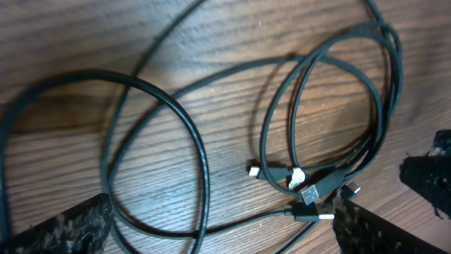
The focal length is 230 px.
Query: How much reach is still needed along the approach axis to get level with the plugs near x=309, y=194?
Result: About 0.063m.
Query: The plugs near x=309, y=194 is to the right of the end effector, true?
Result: yes
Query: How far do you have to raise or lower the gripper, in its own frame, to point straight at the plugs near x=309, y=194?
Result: Down by 0.050m.
